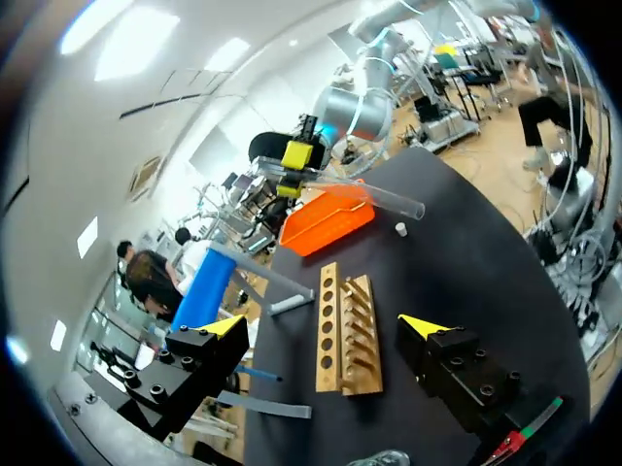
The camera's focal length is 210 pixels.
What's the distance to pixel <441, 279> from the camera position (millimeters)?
Around 319 mm.
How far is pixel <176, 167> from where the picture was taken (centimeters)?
Around 435.6 cm.
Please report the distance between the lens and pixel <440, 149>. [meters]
Roughly 1.799 m from the viewpoint.
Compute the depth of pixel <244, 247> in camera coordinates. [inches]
Around 119.6 in.
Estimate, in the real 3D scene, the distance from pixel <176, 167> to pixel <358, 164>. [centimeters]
Best guess: 494.7 cm.
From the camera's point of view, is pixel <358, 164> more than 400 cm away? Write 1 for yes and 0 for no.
0
